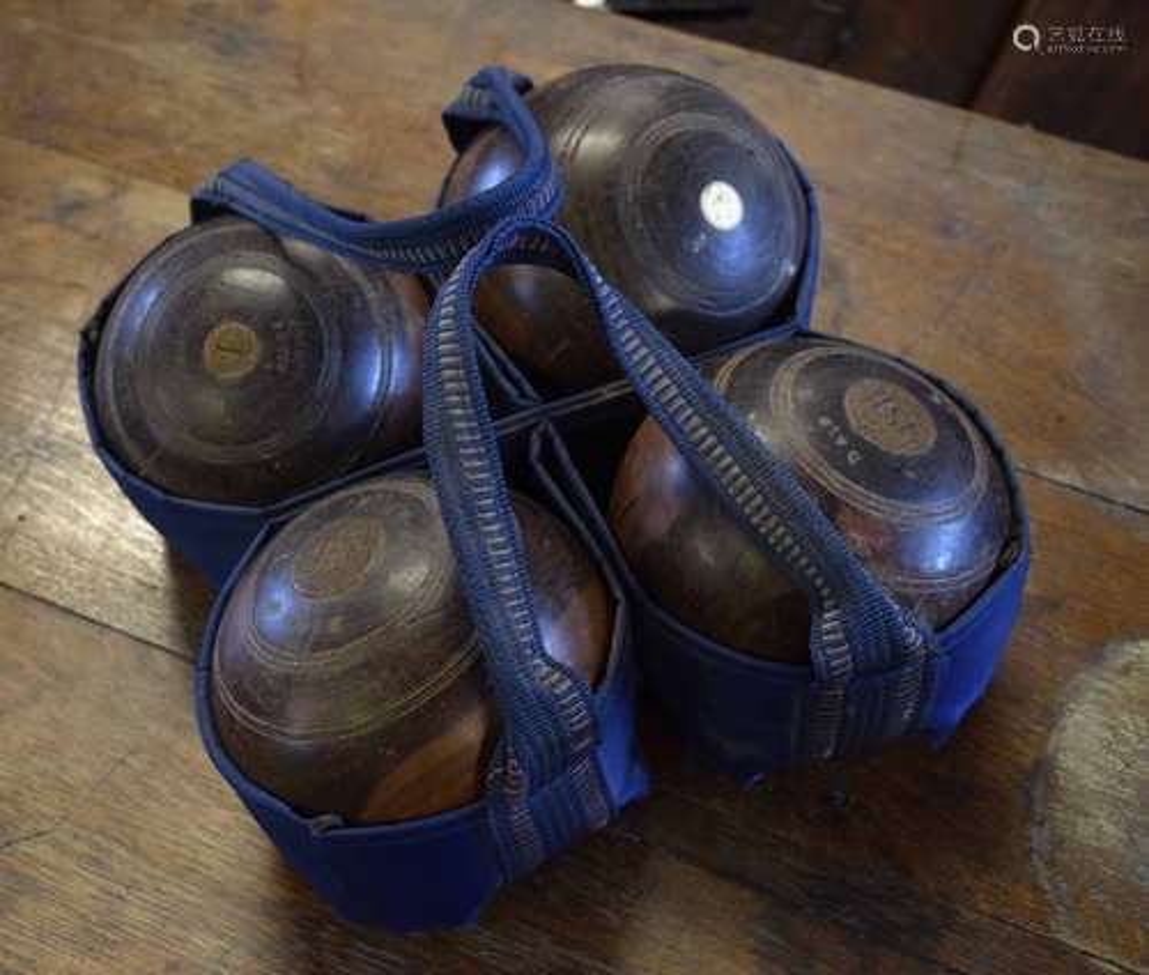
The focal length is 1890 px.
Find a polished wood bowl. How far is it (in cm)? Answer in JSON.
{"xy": [382, 654], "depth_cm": 56.9}
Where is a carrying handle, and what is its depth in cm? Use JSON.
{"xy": [506, 605], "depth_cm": 55.9}
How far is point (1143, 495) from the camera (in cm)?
74.6
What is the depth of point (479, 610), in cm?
55.9
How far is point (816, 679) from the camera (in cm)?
59.1
